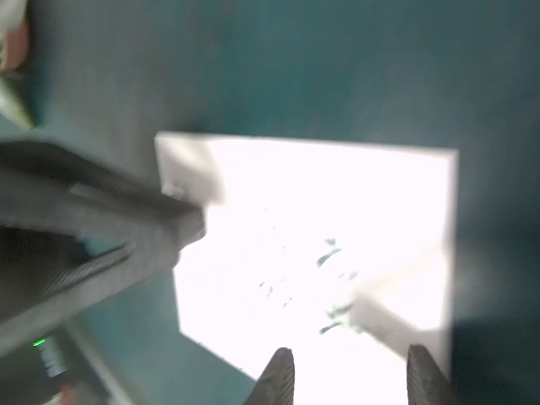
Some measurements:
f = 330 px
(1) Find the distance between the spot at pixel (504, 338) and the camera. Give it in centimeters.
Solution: Looks like 7.7 centimeters.
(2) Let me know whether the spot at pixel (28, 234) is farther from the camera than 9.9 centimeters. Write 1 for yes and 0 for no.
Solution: 1
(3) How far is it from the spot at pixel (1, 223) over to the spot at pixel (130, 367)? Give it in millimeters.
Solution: 197 millimeters or so.
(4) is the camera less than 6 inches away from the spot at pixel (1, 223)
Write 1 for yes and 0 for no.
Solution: 1
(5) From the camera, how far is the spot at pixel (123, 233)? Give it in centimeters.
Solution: The spot at pixel (123, 233) sits about 12.3 centimeters away.
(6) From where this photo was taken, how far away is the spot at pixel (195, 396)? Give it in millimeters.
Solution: Looks like 214 millimeters.
